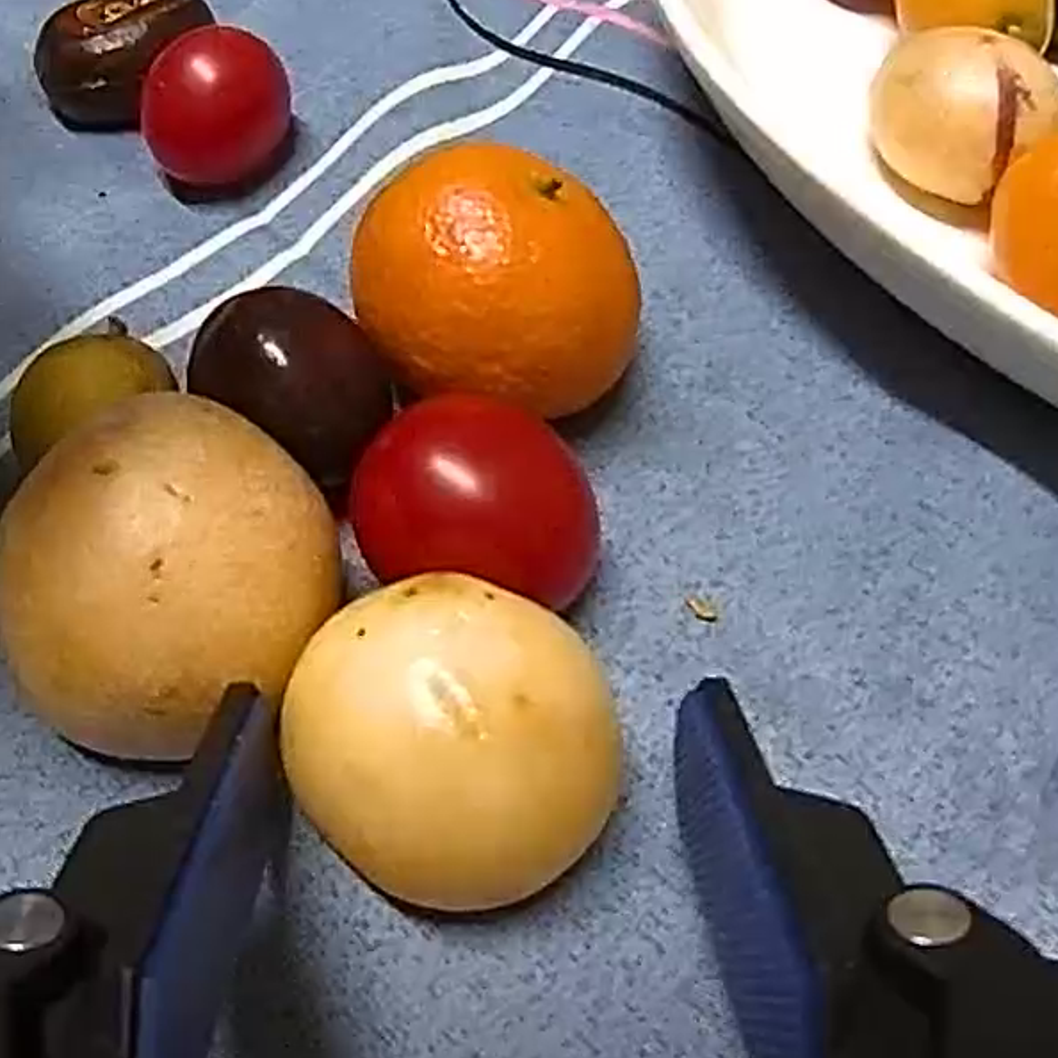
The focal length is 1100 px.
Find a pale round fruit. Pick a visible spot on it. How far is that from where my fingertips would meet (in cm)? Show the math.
Where the fingertips would meet: pixel (491, 734), depth ≈ 12.9 cm
Pale round fruit: pixel (451, 738), depth ≈ 10.8 cm
Forward = object depth - fingertip depth = 10.8 - 12.9 = -2.1 cm
Right of the fingertips ≈ -0.4 cm
Down from the fingertips ≈ -0.6 cm
Distance = √(forward² + right² + down²) = √((-2.1)² + (-0.4)² + (-0.6)²) = 2.2 cm
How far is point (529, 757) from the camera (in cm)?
10.9
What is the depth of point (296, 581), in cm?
12.5
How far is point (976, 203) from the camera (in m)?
0.19
